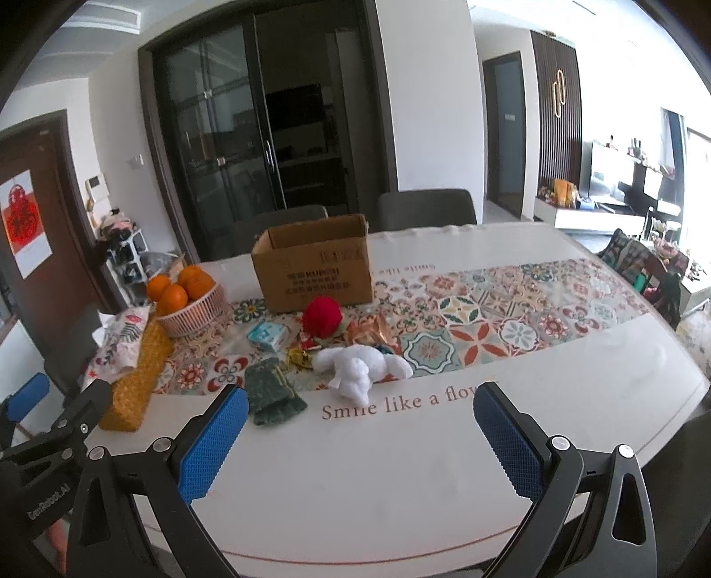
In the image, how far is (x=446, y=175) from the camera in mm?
1518

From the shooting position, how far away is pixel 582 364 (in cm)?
36.4

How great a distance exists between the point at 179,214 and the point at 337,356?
182.7cm

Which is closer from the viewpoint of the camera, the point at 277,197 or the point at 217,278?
the point at 217,278

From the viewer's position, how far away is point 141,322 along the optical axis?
0.420 meters

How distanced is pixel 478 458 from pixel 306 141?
3.889 metres

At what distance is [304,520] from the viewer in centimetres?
25.0

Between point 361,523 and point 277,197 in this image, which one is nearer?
point 361,523

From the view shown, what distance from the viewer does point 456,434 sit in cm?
32.4

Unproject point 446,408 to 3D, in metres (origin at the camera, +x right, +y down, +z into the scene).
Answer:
(0.125, 0.147, 0.361)

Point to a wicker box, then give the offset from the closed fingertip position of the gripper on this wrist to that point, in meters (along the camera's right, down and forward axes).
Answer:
(136,383), offset (-0.429, 0.110, 0.250)

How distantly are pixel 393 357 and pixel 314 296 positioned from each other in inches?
9.25

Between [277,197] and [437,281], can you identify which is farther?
[277,197]

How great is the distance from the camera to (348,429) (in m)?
0.355

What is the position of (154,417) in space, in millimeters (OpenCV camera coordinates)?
(-386, 209, 376)

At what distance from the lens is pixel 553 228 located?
825 millimetres

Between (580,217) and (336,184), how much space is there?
9.610 feet

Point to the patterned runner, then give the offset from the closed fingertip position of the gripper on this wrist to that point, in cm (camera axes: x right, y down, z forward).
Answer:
(489,311), offset (26.1, -2.5, 38.2)

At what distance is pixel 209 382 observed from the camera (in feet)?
1.457
